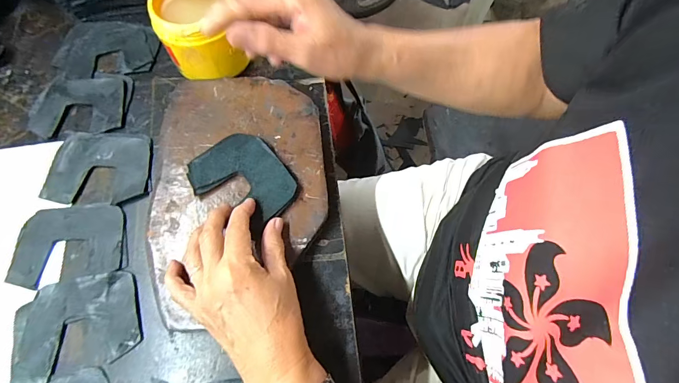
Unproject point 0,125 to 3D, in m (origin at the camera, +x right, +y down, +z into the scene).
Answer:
(-0.395, -0.077, 0.405)

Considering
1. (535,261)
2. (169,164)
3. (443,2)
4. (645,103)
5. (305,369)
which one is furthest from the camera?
(443,2)

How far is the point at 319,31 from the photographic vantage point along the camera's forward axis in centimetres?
26.7

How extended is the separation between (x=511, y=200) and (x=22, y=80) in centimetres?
56.4

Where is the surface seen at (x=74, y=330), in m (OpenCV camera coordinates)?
(-0.239, 0.125, 0.313)

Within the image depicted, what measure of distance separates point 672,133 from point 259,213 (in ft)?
0.945

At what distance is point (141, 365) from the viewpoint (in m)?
0.302

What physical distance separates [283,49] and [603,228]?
0.237 meters

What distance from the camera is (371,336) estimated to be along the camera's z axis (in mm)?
938

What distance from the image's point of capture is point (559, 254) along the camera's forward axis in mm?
198

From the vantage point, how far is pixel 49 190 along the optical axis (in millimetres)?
366

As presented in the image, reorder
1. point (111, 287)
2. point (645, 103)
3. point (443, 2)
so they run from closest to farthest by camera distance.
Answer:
point (645, 103) → point (111, 287) → point (443, 2)

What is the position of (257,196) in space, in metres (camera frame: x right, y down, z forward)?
(-0.080, 0.005, 0.338)

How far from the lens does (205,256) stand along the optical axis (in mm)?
275

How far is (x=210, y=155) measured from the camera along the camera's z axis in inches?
13.94

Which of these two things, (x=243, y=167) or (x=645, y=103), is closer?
(x=645, y=103)

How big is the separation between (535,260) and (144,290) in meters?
0.329

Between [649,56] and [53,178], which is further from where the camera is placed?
[53,178]

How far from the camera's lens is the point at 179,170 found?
0.359 m

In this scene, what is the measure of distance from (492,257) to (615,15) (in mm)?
172

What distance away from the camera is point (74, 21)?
0.467m

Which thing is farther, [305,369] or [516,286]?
[305,369]

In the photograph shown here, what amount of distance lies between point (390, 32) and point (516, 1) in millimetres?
1404
